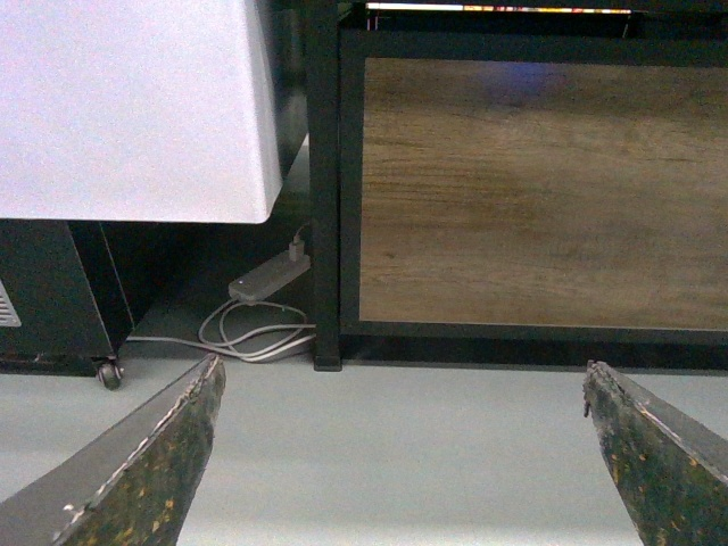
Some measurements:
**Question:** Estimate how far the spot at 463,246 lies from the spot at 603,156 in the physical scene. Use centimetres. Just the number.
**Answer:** 22.1

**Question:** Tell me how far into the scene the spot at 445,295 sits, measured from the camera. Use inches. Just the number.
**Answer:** 29.0

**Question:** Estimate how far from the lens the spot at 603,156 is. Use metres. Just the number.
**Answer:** 0.601

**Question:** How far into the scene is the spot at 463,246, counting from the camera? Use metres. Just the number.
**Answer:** 0.684

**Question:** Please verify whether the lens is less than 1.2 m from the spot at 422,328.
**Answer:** Yes.

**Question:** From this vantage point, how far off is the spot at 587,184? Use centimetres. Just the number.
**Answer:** 62.3

